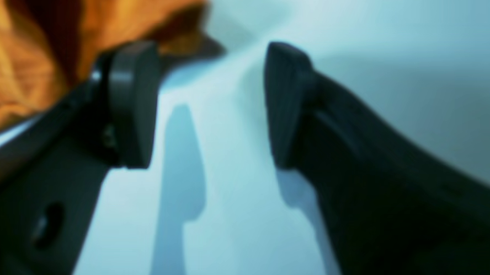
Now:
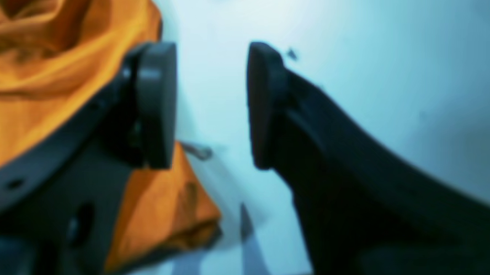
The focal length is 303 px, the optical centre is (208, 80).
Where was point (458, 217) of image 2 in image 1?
on the gripper
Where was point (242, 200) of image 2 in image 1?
hidden
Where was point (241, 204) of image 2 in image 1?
hidden
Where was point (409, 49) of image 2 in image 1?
out of view
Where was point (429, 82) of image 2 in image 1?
out of view
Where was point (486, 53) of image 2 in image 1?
out of view
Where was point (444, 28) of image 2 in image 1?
out of view
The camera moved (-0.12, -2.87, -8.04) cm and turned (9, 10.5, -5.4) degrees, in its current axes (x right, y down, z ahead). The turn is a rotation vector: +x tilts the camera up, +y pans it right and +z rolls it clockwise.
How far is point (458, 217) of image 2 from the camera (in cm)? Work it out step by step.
In image 1: it moves with the camera, so can't triangulate
Depth by eye ≈ 4.6 cm
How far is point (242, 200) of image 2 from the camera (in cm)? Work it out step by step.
In image 1: hidden, so can't triangulate
Depth by eye ≈ 21.1 cm
